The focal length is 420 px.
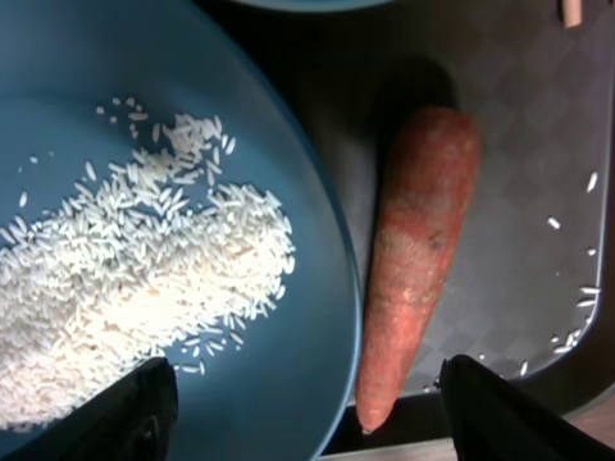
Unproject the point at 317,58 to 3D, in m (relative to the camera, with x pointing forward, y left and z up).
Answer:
(0.125, -0.003, 0.052)

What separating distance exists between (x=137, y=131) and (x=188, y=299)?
0.197ft

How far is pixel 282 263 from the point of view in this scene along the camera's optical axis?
14.2 centimetres

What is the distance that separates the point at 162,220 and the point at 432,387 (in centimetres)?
12.8

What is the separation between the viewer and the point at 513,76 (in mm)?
127

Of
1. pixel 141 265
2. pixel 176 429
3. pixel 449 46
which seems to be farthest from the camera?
pixel 176 429

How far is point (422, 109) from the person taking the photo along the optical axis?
4.63 inches

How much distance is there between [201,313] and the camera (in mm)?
153

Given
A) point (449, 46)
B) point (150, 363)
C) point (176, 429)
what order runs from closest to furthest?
1. point (150, 363)
2. point (449, 46)
3. point (176, 429)

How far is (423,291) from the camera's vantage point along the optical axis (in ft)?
0.425

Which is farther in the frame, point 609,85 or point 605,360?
point 605,360

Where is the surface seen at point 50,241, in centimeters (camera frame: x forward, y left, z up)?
(14.3, 8.9, -0.4)

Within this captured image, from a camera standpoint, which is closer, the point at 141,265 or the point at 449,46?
the point at 449,46

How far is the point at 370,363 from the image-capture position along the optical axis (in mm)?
148

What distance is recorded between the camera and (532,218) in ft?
0.475

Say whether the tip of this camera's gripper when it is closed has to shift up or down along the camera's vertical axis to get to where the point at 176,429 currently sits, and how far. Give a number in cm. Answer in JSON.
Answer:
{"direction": "down", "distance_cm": 4.8}

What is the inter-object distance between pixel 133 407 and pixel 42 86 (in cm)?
10.4

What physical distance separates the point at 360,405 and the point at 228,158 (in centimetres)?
10.5

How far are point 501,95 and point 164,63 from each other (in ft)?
0.333

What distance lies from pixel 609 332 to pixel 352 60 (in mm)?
139

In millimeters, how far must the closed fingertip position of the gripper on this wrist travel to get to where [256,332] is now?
62

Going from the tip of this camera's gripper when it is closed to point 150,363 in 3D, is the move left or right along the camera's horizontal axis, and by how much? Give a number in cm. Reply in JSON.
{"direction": "left", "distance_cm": 3.2}

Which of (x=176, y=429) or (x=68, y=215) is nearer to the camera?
(x=68, y=215)

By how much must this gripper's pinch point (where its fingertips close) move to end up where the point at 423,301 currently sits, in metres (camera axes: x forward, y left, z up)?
(0.037, -0.038, 0.011)

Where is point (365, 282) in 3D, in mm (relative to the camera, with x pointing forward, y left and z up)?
(153, -21, -19)

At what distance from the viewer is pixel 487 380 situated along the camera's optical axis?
0.078 metres

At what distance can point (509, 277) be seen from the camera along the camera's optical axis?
0.505 feet
